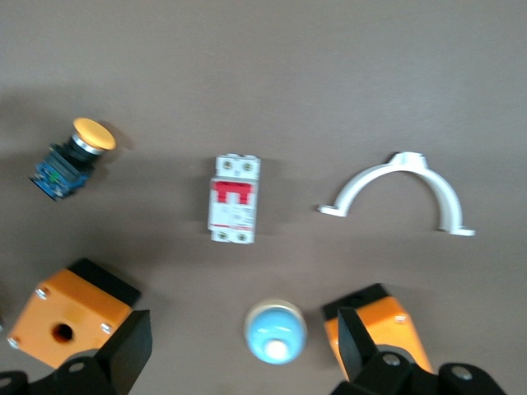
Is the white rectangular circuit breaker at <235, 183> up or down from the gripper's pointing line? Up
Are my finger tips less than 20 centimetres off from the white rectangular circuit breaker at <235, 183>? Yes
